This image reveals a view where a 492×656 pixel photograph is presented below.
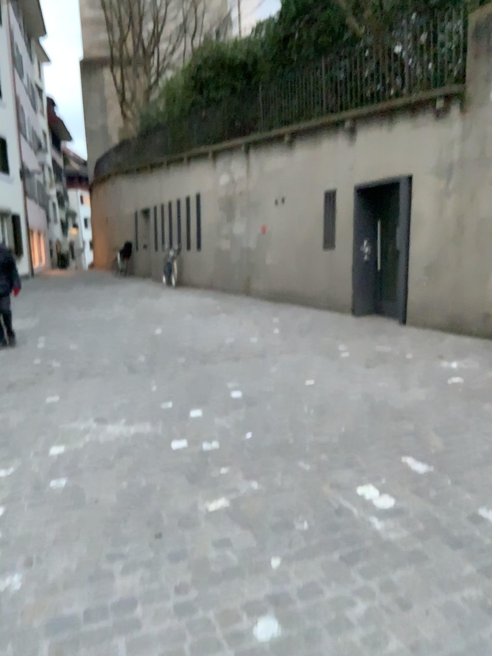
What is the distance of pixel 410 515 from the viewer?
2.46 m

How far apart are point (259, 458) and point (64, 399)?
2.26 meters

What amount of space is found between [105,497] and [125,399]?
1808mm

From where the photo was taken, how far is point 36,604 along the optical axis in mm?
2010

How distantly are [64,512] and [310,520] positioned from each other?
4.03ft

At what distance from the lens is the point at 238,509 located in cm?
263

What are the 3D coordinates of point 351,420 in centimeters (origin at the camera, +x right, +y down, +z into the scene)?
(74, 69, 380)

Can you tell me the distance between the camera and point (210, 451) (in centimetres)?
342

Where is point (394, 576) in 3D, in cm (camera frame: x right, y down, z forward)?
(55, 95, 203)

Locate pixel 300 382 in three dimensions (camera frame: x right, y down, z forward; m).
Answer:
(0.48, 0.53, 4.76)

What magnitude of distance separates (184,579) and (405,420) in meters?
2.12

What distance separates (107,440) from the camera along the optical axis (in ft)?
12.2

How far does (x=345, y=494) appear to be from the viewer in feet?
8.87

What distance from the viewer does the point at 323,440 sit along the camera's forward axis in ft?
11.3

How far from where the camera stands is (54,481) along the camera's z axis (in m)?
3.13

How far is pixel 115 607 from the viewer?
1.95 meters

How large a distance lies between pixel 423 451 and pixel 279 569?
1401 millimetres
